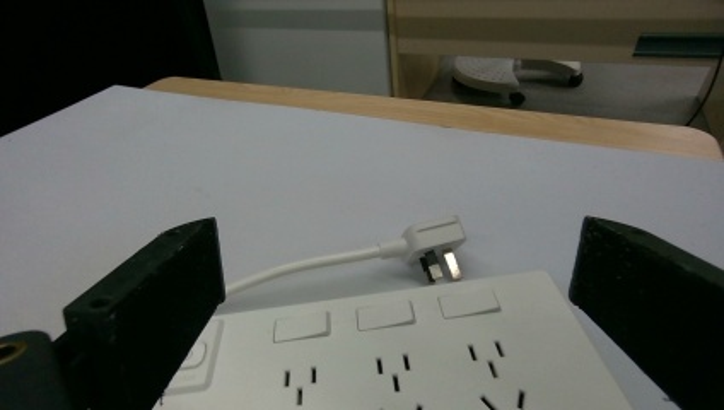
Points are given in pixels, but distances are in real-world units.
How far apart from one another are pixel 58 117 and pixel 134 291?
644 millimetres

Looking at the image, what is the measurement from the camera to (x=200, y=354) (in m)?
0.185

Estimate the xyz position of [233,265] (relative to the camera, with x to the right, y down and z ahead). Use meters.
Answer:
(-0.092, 0.044, 0.267)

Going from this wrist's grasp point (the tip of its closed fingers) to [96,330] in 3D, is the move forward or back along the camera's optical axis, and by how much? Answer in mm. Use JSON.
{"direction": "back", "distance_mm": 55}

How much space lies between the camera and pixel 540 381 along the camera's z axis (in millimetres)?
159

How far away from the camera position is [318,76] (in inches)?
60.02

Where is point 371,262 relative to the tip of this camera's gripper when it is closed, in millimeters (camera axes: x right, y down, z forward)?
(-2, 33, 142)

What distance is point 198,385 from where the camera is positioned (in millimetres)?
174

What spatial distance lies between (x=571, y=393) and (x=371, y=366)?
0.281 feet

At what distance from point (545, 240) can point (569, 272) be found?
29 mm

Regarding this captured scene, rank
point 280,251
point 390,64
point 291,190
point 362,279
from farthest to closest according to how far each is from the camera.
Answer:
1. point 390,64
2. point 291,190
3. point 280,251
4. point 362,279

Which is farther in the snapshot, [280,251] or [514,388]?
[280,251]

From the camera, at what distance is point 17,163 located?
0.442m

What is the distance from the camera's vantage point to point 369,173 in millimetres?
335

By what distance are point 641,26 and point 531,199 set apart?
1183mm

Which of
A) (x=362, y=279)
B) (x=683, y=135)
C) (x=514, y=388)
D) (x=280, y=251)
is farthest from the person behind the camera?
(x=683, y=135)

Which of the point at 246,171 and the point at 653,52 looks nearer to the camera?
the point at 246,171

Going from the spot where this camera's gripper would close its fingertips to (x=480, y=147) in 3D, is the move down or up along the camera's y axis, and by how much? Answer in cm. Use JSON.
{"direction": "up", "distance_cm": 6.0}

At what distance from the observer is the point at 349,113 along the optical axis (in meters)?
0.473

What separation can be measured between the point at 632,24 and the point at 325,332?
1.365 m

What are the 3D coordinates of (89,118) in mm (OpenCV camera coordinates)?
(-383, -121, 519)

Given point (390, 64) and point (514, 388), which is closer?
point (514, 388)

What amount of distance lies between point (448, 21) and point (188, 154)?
117.4 cm

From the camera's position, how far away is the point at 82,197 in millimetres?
363

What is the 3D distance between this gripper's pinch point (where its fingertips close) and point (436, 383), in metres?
0.092

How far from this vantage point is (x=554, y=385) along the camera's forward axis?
0.158m

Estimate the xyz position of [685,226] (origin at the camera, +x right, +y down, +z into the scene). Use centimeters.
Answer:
(21.8, 1.5, 24.7)
